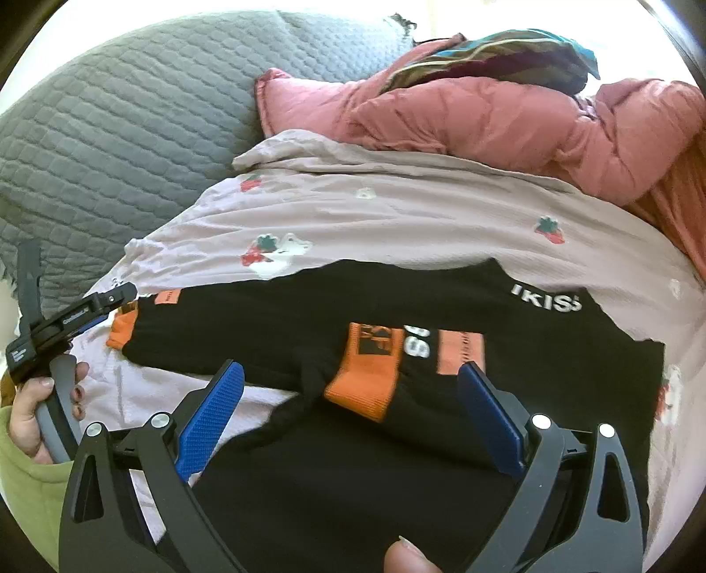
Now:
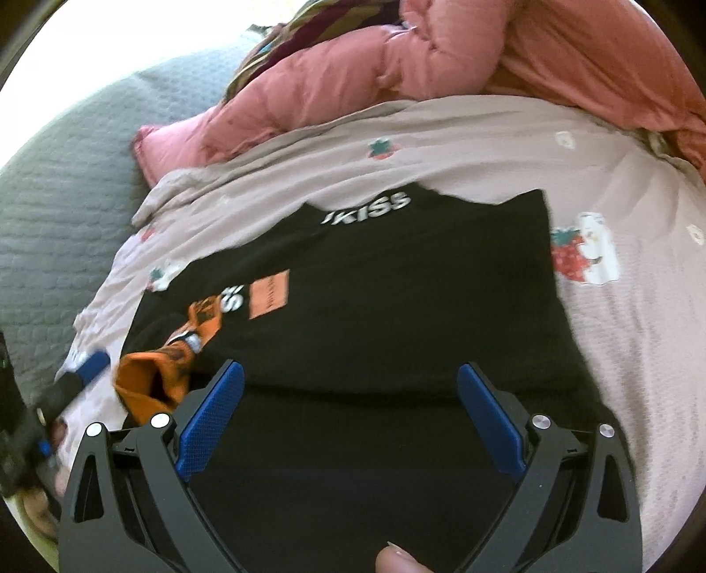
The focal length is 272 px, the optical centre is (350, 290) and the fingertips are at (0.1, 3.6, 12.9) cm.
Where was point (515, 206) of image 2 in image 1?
[646, 349]
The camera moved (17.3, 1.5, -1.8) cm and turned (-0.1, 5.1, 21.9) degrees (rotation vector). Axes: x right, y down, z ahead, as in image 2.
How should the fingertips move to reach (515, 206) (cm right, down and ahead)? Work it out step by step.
Match in image 1: (646, 349)
Lens distortion: too large to triangulate
Depth by eye ≈ 19.9 cm
Right of the camera ≈ 14.5 cm
Down from the camera ≈ -7.4 cm
From the fingertips = (right, down, depth) - fingertips = (14.5, -7.4, 19.9) - (0.1, 3.6, 12.9) = (14.4, -11.0, 7.0) cm
Between the fingers? no
